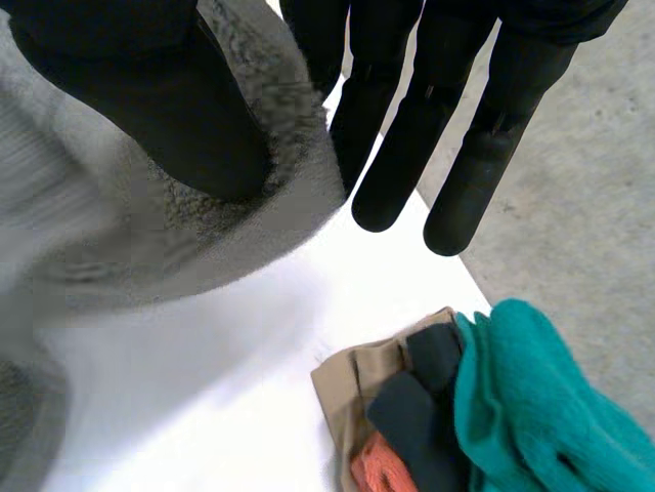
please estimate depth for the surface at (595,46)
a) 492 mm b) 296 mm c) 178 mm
a)

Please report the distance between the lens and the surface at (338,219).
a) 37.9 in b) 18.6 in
b)

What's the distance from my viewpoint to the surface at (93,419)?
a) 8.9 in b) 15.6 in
a)

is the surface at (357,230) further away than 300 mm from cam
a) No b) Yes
b)

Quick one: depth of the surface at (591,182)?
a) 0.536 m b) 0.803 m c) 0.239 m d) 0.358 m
a)

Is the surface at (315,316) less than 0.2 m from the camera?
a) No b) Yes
a)

